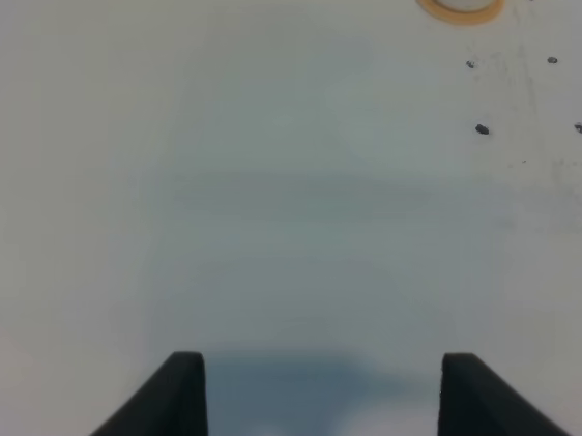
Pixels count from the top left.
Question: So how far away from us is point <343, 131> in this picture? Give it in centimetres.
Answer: 40.4

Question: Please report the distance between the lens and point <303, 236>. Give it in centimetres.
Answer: 35.8

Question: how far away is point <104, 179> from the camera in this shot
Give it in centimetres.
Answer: 37.5

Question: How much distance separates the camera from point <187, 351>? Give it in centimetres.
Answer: 31.7

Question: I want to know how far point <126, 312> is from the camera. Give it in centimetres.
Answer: 32.9

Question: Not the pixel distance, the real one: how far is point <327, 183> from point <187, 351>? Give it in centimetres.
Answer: 13.1

